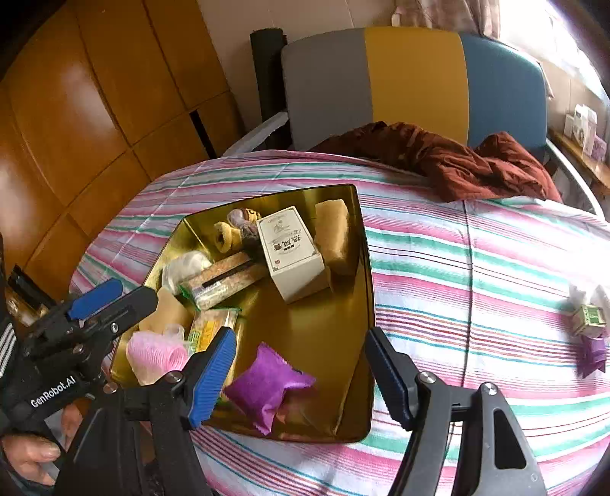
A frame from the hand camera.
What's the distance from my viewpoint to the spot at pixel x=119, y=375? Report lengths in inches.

Depth: 8 inches.

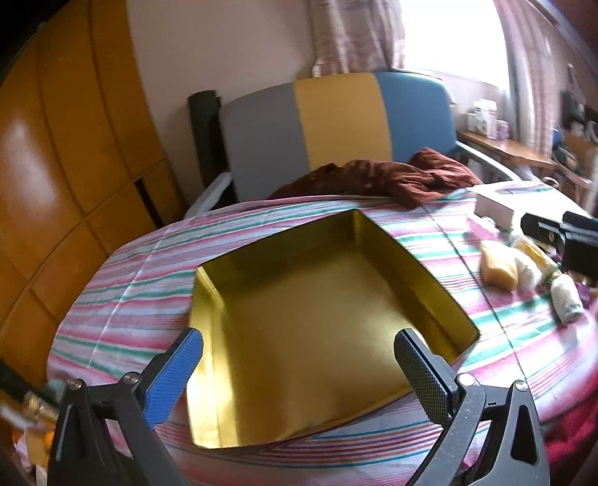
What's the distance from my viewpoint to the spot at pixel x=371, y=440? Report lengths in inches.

Depth: 6 inches.

